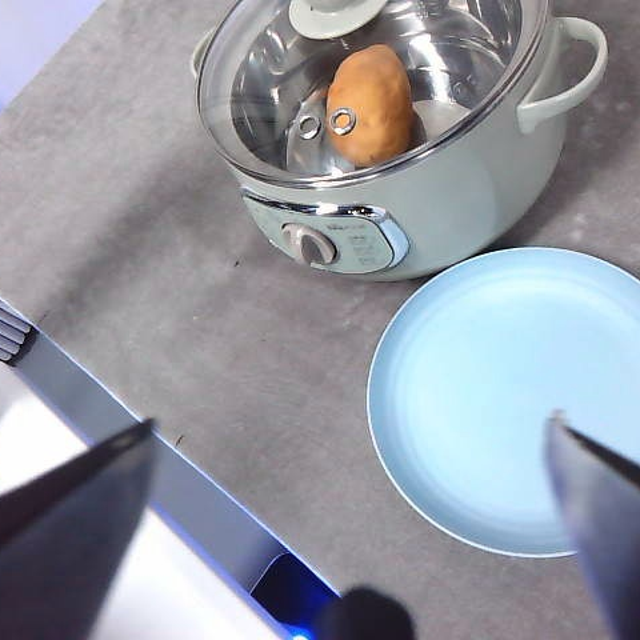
[INFO] the knob seen at (311, 247) camera distance: 15.8 in
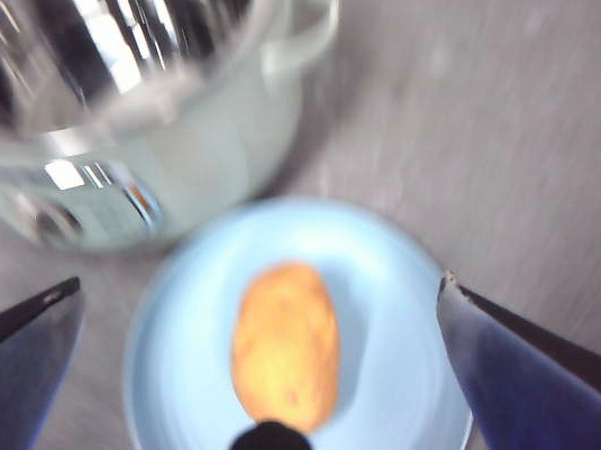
[INFO] the potato camera distance: 10.3 in
